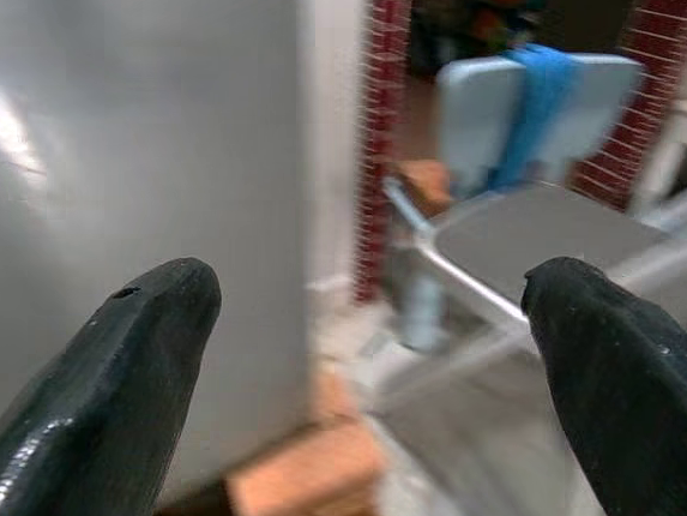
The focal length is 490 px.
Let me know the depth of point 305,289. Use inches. About 22.4 in
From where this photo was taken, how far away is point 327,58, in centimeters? About 86.6 cm
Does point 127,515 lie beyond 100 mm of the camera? No
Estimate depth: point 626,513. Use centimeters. About 7.1 cm
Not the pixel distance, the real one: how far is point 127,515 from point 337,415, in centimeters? About 74.0 cm
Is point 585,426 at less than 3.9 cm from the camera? No
